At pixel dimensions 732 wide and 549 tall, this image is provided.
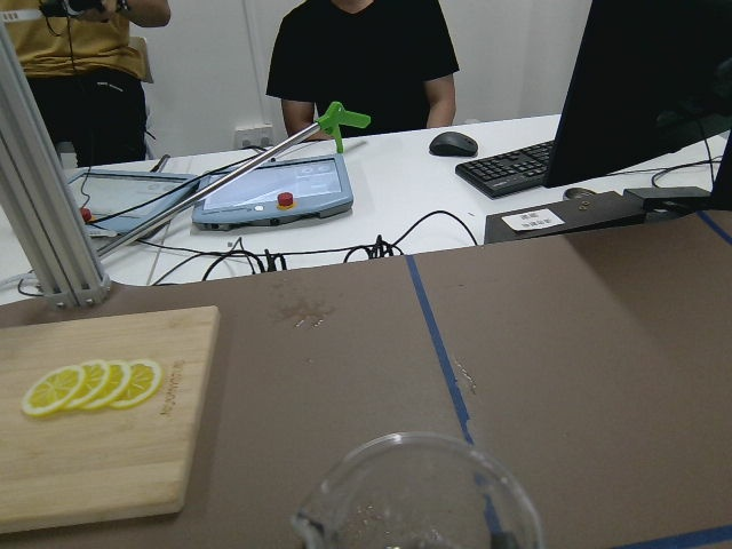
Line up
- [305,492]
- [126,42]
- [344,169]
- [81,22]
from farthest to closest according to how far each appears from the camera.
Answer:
[126,42] → [81,22] → [344,169] → [305,492]

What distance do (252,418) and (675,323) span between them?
17.27 inches

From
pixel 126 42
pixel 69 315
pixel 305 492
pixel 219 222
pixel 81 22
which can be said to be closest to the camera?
pixel 305 492

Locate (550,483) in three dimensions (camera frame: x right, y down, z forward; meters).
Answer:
(0.143, 0.164, 0.412)

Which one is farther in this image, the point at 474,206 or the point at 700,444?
the point at 474,206

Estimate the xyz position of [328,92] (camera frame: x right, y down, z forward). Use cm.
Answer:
(-10.8, -50.4, 147.5)

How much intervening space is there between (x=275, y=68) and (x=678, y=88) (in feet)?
3.585

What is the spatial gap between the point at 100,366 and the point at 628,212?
744 mm

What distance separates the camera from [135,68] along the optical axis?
60.40 inches

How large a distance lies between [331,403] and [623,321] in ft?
1.044

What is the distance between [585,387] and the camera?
48.8 centimetres

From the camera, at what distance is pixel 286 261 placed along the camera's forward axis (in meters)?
0.867

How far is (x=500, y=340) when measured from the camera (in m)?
0.545

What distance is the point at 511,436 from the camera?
0.450 m

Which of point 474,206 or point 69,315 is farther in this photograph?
point 474,206

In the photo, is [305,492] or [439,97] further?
[439,97]

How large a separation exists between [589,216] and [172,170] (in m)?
0.866

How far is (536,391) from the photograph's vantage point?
1.600 ft

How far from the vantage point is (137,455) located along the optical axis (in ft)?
1.426

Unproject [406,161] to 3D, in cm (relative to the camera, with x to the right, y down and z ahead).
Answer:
(8.6, -24.4, 116.1)

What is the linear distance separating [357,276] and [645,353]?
1.060 ft

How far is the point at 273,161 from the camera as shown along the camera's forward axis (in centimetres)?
113.5

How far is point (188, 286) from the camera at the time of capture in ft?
2.127
